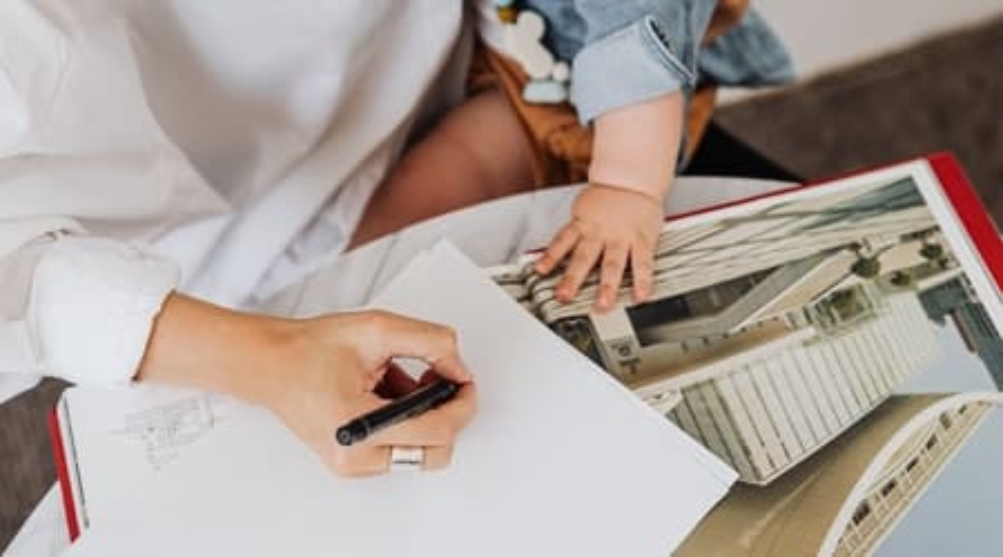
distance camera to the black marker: 119 cm
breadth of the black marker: 1 cm
